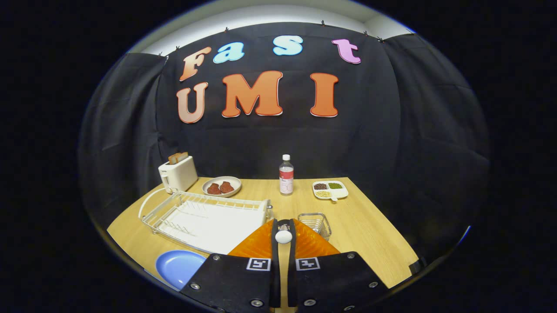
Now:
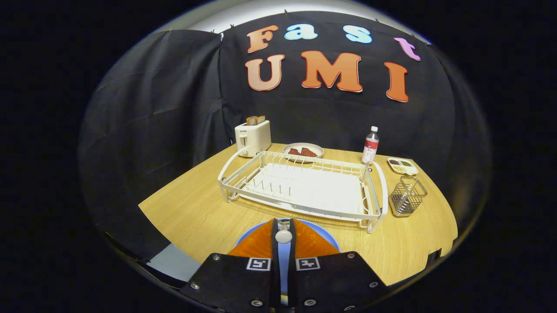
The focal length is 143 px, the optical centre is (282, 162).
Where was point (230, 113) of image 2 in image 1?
[166, 146]
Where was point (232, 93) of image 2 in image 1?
[166, 126]
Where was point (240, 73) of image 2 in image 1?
[173, 103]
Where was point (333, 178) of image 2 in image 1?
[238, 214]
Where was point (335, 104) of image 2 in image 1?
[255, 131]
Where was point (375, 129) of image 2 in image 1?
[287, 158]
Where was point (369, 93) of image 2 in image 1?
[291, 113]
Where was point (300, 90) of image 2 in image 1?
[222, 119]
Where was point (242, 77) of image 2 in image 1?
[174, 108]
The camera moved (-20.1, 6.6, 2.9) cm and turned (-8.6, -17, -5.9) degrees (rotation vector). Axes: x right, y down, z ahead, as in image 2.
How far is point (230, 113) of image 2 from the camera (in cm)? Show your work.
Same point in image 1: (166, 146)
Lens distortion: too large to triangulate
Depth by eye ≈ 94.3 cm
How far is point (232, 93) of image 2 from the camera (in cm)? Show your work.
Same point in image 1: (166, 126)
Lens distortion: too large to triangulate
Depth by eye ≈ 86.0 cm
